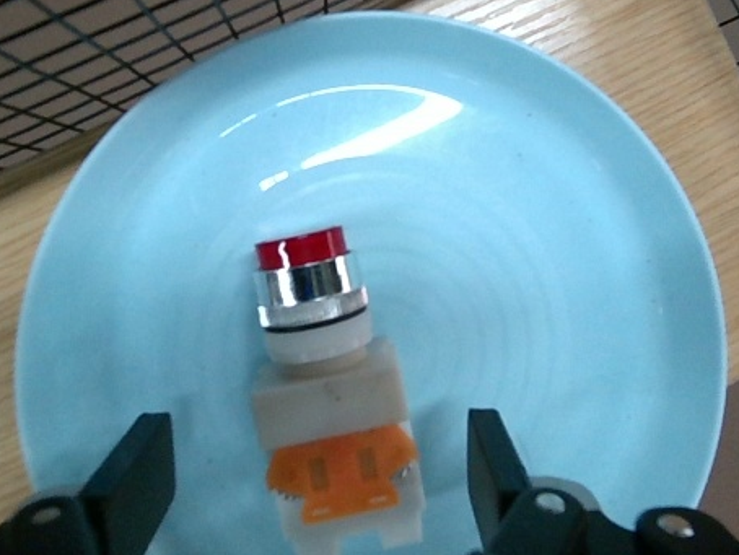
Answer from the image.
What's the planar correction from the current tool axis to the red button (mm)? 1 mm left; 50 mm up
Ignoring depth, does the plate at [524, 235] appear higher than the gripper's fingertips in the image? yes
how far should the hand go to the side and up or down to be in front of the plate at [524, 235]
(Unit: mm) 59 mm right; 49 mm up
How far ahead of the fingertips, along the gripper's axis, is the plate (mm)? 28 mm
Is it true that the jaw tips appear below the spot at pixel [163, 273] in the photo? yes
